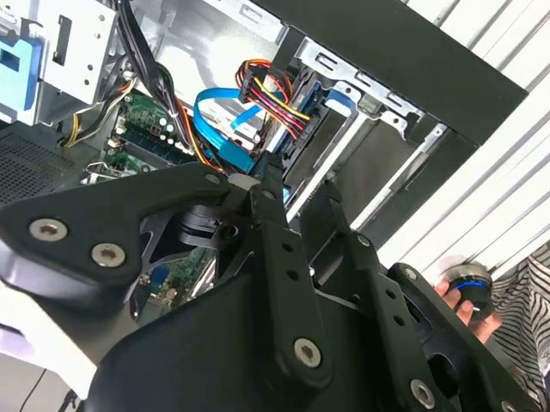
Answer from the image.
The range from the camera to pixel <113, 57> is 28.4 centimeters.
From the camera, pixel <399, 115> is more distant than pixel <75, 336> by 14.5 centimeters.
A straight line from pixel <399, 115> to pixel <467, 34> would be 19.2 centimeters long.
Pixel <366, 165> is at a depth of 33.1 centimeters.
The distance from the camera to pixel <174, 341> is 6.4 centimeters.
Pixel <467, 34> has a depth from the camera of 32.3 centimeters.
